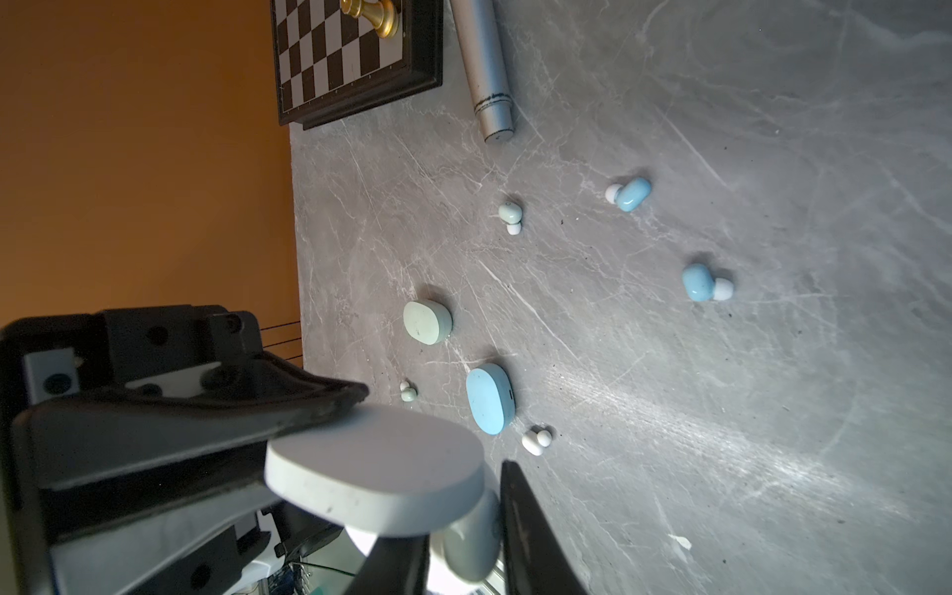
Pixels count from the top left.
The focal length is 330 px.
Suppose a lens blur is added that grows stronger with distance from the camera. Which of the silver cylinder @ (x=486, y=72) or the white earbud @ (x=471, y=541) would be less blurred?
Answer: the white earbud
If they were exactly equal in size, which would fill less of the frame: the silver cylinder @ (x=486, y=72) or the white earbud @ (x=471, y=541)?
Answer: the silver cylinder
